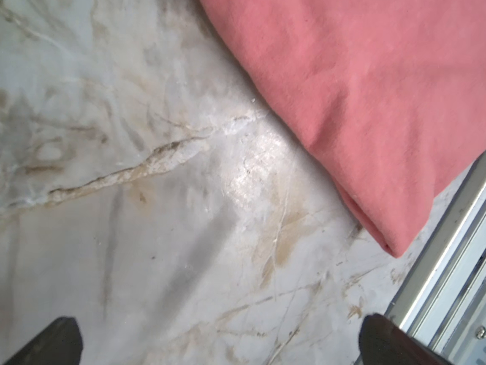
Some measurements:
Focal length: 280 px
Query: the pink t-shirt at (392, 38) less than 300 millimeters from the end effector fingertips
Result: yes
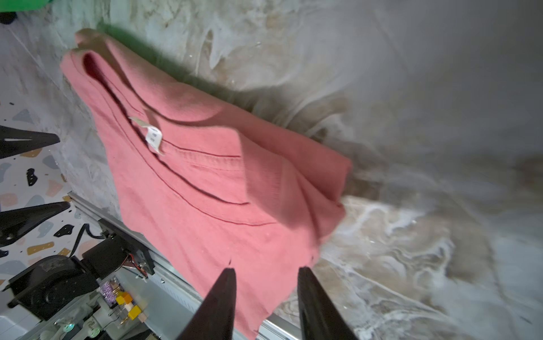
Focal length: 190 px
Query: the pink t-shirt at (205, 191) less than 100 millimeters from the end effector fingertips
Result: yes
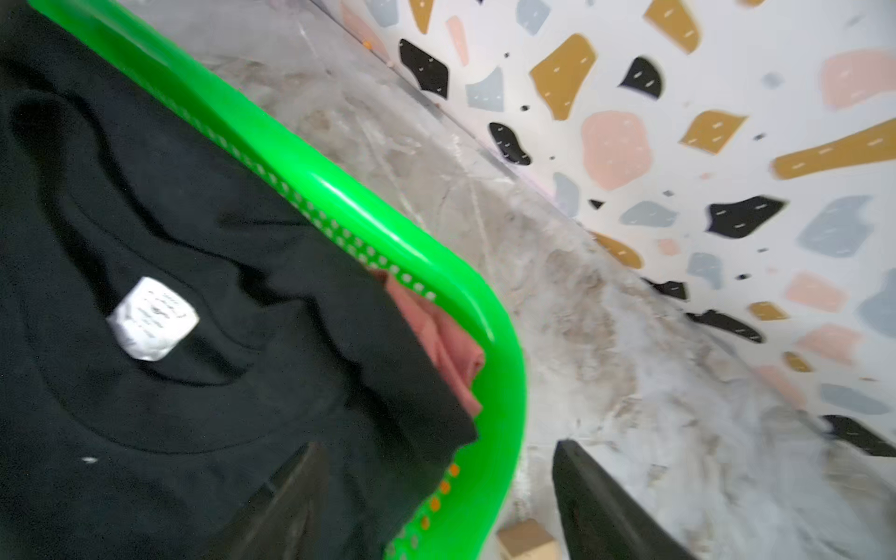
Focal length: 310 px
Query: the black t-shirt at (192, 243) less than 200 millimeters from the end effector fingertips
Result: yes
